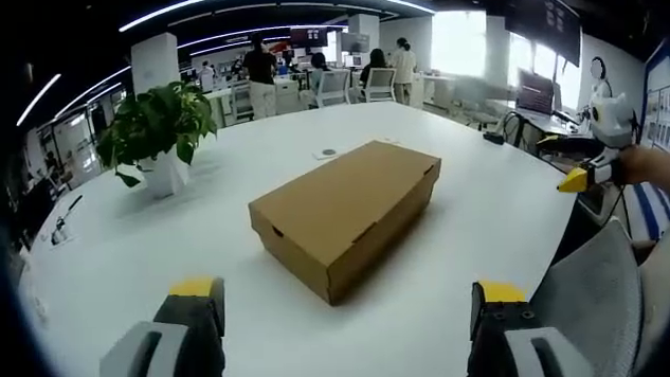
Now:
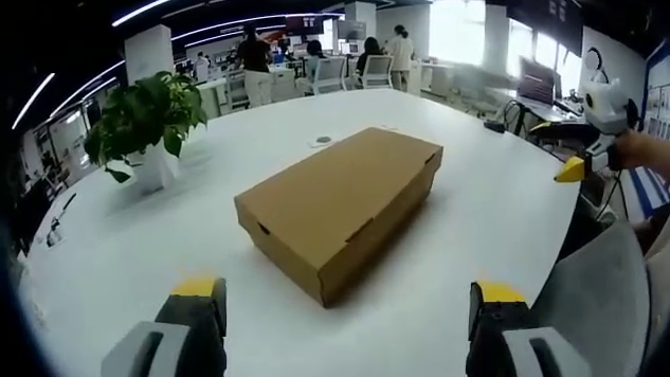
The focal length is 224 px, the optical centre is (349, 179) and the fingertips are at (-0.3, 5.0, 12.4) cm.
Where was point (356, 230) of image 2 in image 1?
[361, 232]
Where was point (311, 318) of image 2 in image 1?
[317, 316]
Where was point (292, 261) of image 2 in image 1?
[301, 261]
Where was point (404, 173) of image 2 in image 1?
[405, 183]
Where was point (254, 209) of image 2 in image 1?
[268, 214]
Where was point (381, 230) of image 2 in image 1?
[383, 235]
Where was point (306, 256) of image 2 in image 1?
[316, 254]
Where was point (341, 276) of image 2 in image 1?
[345, 278]
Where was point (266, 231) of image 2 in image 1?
[279, 234]
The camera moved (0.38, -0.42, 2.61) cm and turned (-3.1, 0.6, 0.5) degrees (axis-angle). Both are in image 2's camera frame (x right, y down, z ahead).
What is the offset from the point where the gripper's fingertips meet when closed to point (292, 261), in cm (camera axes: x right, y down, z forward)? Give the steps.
Match in image 1: (301, 261)
Lens distortion: small
Corrected for the turn = (301, 261) rotated by (3.1, -0.6, -0.5) degrees = (300, 248)
Shift in y = 248 − 261 = -13 px
Pixels from centre = 248 − 179 = 69 px
Depth = (focal length × move down − pixels from centre × move ahead) ÷ shift = (224 × (-0.42) − 69 × 2.61) ÷ (-13) = (-94.08 − 180.09) ÷ (-13) = -274.17 ÷ (-13) = 21.1 cm
Right of the camera ≈ -5.7 cm
Down from the camera ≈ 8.2 cm
Offset = (right, down, depth) − fingertips = (-5.7, 8.2, 21.1) − (-0.3, 5.0, 12.4) = (-5.4, 3.2, 8.7) cm
Would the fingertips close on that exact spot? no
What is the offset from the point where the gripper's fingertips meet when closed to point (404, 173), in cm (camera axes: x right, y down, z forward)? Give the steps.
Match in image 1: (405, 183)
Lens distortion: small
Corrected for the turn = (405, 183) rotated by (3.1, -0.6, -0.5) degrees = (403, 170)
Shift in y = 170 − 173 = -3 px, too small to triangulate
Estimated depth ≈ 29.7 cm
Right of the camera ≈ 7.6 cm
Down from the camera ≈ -0.9 cm
Offset = (right, down, depth) − fingertips = (7.6, -0.9, 29.7) − (-0.3, 5.0, 12.4) = (7.9, -5.9, 17.3) cm
Would the fingertips close on that exact spot? no
